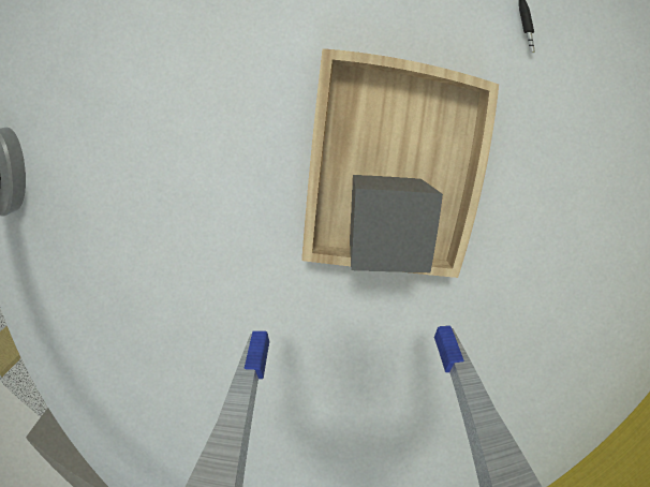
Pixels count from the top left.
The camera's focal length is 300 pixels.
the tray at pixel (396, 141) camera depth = 15.3 centimetres
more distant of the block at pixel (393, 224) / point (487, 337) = point (487, 337)
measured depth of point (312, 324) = 20.6 centimetres
